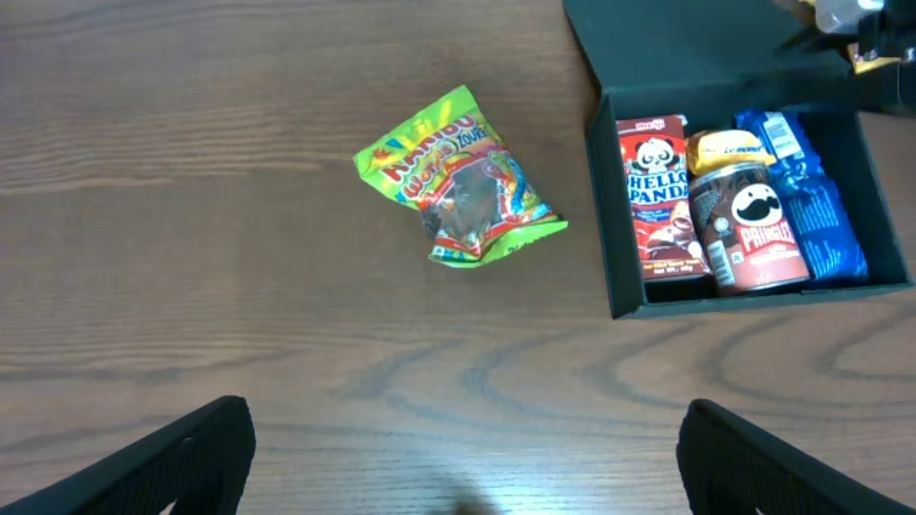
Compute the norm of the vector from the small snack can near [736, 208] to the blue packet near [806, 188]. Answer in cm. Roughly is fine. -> 7
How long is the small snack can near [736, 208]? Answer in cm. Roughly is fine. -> 10
